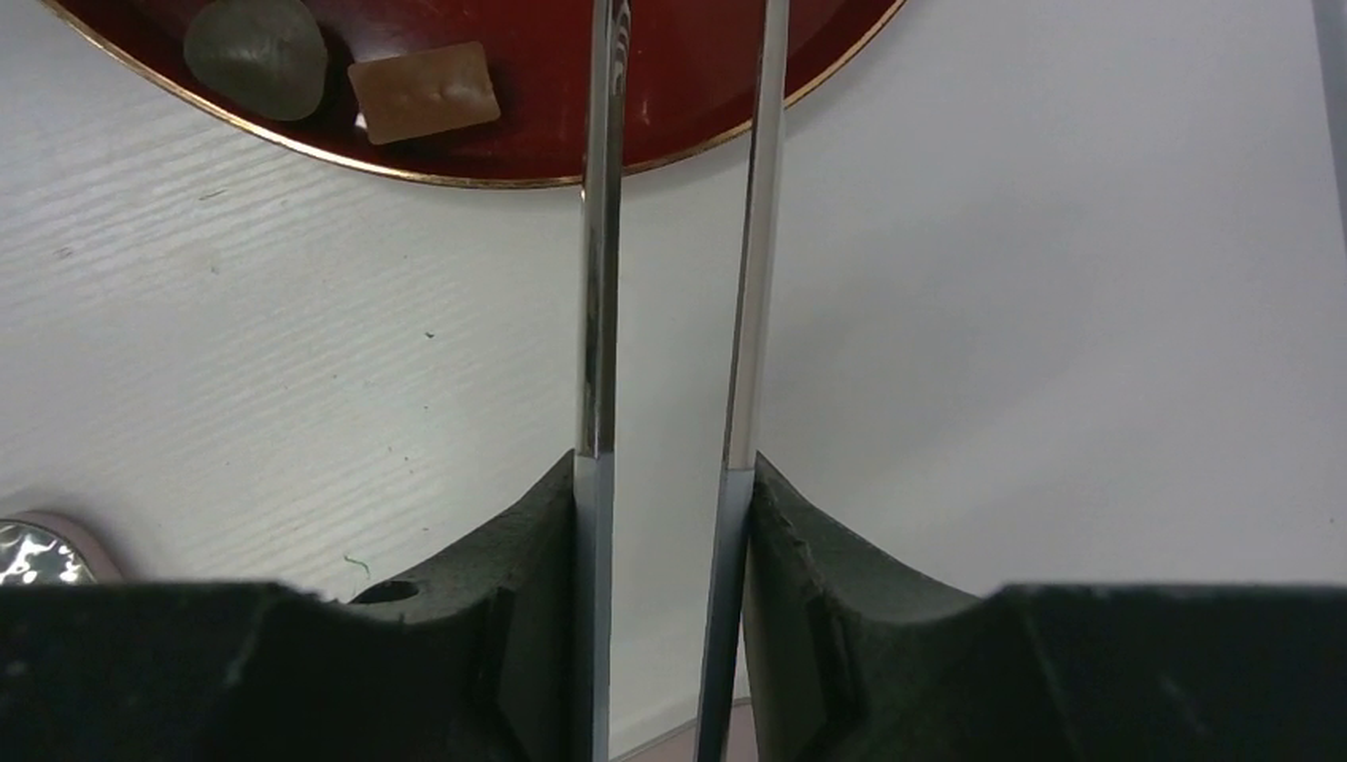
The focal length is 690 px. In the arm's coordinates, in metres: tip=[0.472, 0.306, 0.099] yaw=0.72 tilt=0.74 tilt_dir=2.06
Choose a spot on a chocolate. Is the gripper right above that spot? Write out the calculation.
Chocolate: pixel (423, 91)
Going straight down, the gripper lands at: (612, 389)
Offset right in the picture ≈ -0.053 m
Offset up in the picture ≈ 0.088 m
Picture right, in the arm's axes = (cos(yaw), sin(yaw)) = (cos(0.72), sin(0.72)) = (0.752, 0.659)
Picture up, in the arm's axes = (-sin(yaw), cos(yaw)) = (-0.659, 0.752)
Move = offset right × picture right + offset up × picture up = -0.053 × (0.752, 0.659) + 0.088 × (-0.659, 0.752) = (-0.098, 0.031) m
Target = tip + move = (0.472, 0.306) + (-0.098, 0.031) = (0.374, 0.337) m
Distance to move = √((-0.098)² + 0.031²) = 0.103 m
Lined up (within 0.02 m)? 0.103 ≥ 0.02, so no
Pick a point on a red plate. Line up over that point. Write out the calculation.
Red plate: pixel (694, 35)
Going straight down, the gripper lands at: (612, 389)
Offset right in the picture ≈ 0.025 m
Offset up in the picture ≈ 0.111 m
Picture right, in the arm's axes = (cos(yaw), sin(yaw)) = (cos(0.72), sin(0.72)) = (0.752, 0.659)
Picture up, in the arm's axes = (-sin(yaw), cos(yaw)) = (-0.659, 0.752)
Move = offset right × picture right + offset up × picture up = 0.025 × (0.752, 0.659) + 0.111 × (-0.659, 0.752) = (-0.054, 0.100) m
Target = tip + move = (0.472, 0.306) + (-0.054, 0.100) = (0.418, 0.406) m
Distance to move = √((-0.054)² + 0.100²) = 0.114 m
Lined up already (within 0.02 m)? 0.114 ≥ 0.02, so no
